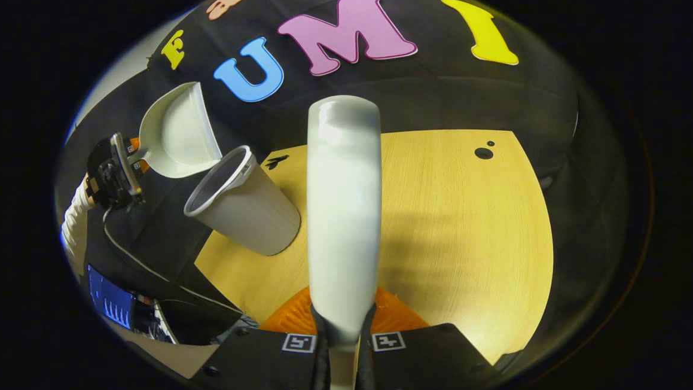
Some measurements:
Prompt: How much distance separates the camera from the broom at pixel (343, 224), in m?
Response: 0.088

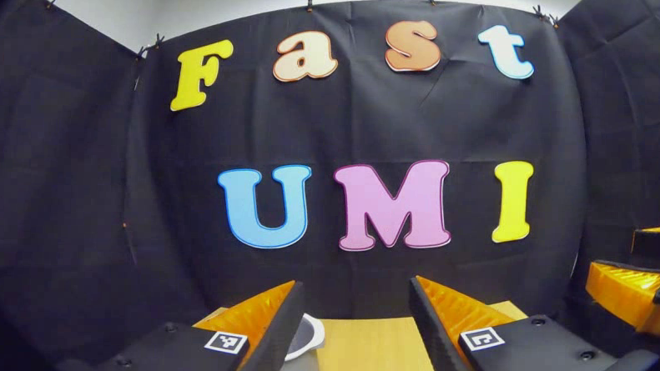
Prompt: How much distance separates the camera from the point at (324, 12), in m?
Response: 0.603

